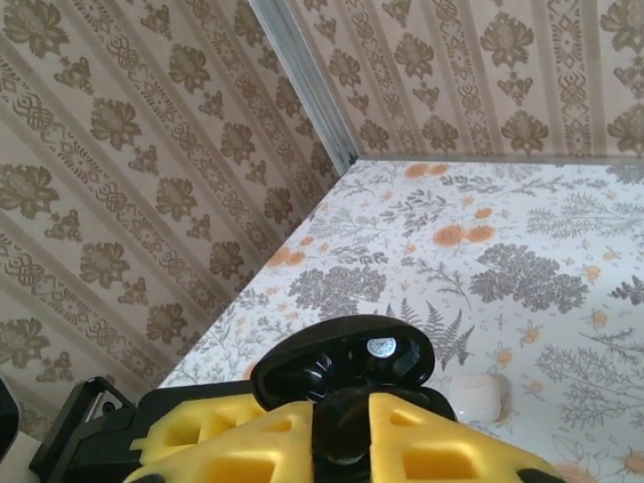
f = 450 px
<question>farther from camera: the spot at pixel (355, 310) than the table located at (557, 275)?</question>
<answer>Yep.</answer>
